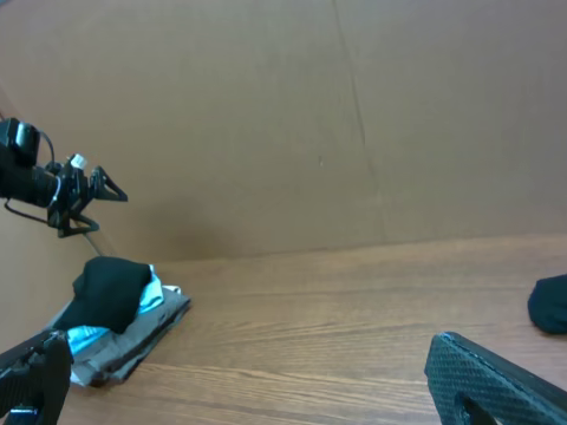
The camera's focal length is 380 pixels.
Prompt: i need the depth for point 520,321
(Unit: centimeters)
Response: ~64.7 centimetres

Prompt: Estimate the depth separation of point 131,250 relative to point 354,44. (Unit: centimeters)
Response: ~46.3 centimetres

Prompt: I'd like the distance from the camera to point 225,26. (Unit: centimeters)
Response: ~73.6 centimetres

